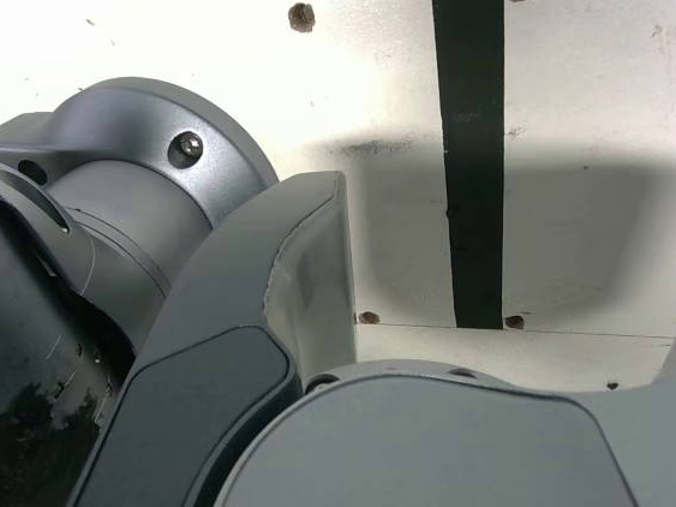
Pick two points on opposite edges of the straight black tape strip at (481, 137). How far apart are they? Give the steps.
True size ≈ 2.0 cm
Edges: (444, 137), (504, 138)
Size in pixels = sqrt((504 - 444)^2 + (138 - 137)^2) = 60 px
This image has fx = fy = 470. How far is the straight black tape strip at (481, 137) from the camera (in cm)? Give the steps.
Distance = focal length * true size / size in pixels = 470 * 2.0 / 60 = 15.7 cm
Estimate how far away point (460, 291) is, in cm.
19.9
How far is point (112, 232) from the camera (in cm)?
14.1
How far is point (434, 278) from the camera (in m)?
0.20
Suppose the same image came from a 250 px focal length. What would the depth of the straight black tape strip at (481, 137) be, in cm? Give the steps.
Distance = focal length * true size / size in pixels = 250 * 2.0 / 60 = 8.3 cm
